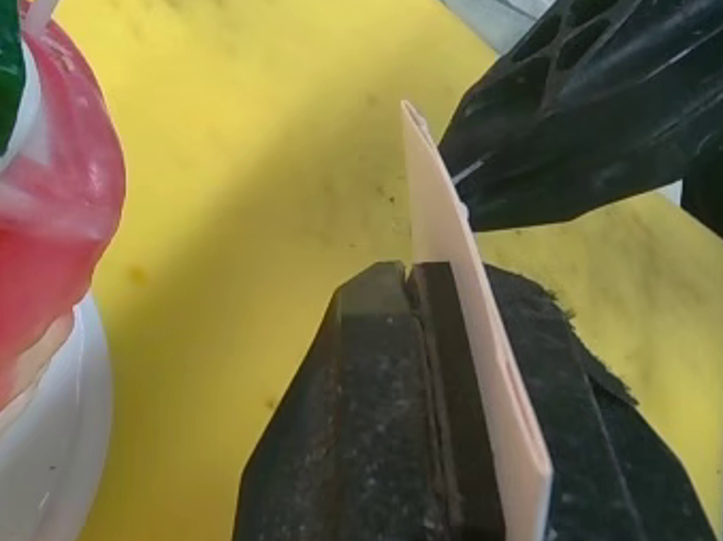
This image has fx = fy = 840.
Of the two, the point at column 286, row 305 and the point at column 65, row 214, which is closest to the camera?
point at column 65, row 214
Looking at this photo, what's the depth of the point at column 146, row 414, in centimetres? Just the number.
15.2
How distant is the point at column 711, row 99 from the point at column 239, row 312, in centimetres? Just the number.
10.3
